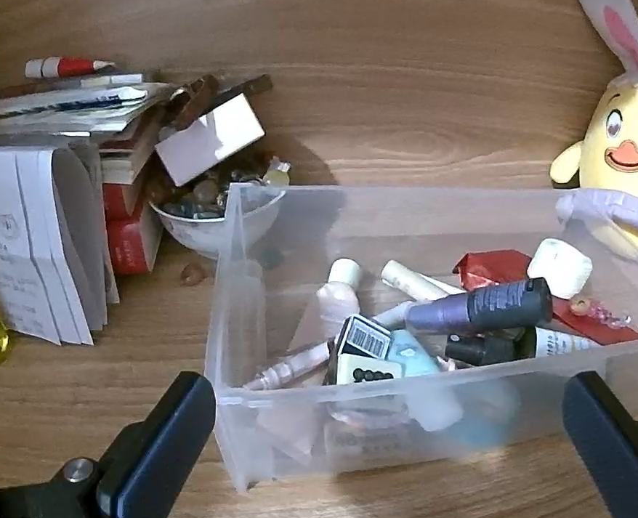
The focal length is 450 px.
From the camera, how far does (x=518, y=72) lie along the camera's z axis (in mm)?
362

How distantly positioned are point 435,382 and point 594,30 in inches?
15.58

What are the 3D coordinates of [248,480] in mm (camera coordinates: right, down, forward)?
(-37, 105, 193)

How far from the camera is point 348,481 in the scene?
0.651 ft

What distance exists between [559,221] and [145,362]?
0.315 metres

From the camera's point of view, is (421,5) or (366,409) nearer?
(366,409)

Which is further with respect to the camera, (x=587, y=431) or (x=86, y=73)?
(x=86, y=73)

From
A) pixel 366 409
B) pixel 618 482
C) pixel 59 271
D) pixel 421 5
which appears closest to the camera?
pixel 618 482

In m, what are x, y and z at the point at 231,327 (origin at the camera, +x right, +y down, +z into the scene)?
(-0.039, 0.030, 0.194)

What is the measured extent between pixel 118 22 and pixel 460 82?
300mm

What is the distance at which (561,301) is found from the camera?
248 mm

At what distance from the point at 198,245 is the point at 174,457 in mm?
242

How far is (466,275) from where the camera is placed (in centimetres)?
29.1

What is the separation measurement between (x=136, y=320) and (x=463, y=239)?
0.239 m

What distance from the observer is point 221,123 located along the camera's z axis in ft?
0.953

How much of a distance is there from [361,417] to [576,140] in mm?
401

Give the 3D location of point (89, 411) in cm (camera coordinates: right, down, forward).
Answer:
(-13.6, 8.7, 22.4)

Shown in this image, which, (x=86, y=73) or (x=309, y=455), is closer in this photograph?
(x=309, y=455)

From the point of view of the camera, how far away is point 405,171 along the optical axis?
40.9 cm

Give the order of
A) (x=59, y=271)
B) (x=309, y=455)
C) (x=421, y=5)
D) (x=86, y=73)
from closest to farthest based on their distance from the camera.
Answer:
(x=309, y=455), (x=59, y=271), (x=86, y=73), (x=421, y=5)

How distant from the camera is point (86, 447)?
0.205m

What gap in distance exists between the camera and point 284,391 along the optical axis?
0.154m

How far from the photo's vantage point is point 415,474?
7.88 inches
